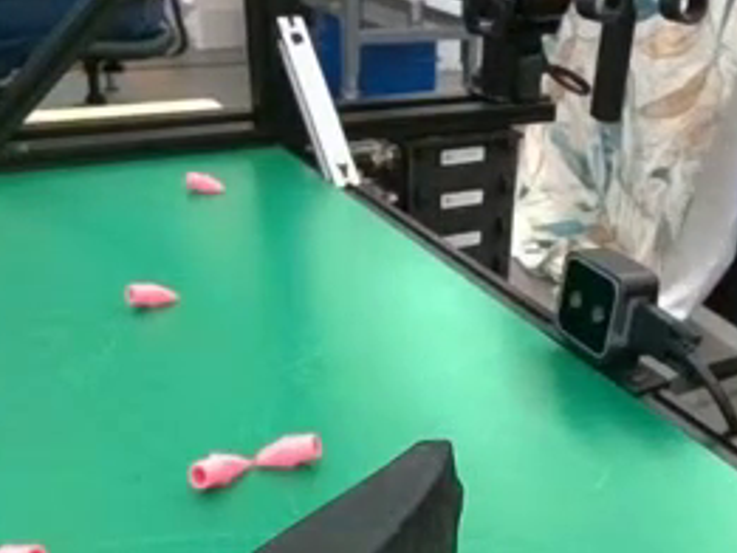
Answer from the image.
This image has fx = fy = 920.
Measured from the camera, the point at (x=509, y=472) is 383 millimetres away.
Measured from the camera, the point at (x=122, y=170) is 734 millimetres away.
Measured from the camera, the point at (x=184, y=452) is 395 millimetres away.
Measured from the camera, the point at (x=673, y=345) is 431 millimetres away.
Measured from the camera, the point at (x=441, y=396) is 440 millimetres away.
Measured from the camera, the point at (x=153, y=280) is 552 millimetres away.
